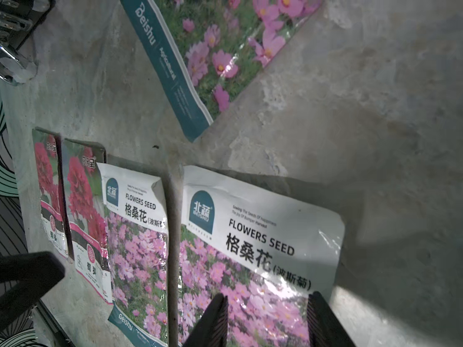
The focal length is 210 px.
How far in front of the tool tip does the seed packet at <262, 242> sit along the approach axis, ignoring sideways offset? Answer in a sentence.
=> The seed packet at <262, 242> lies ahead of the gripper tips, along the gripper axis, by 0.029 m.
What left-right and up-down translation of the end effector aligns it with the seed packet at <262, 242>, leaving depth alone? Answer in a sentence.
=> To point right at the seed packet at <262, 242>, I need to shift 0.001 m to the left and 0.008 m up.
